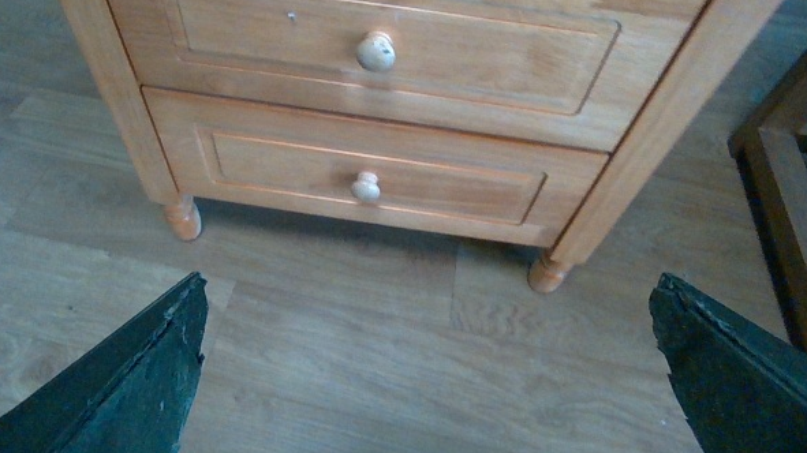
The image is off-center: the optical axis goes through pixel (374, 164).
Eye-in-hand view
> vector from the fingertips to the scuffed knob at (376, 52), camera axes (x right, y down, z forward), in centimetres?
[-0.7, -9.3, 24.3]
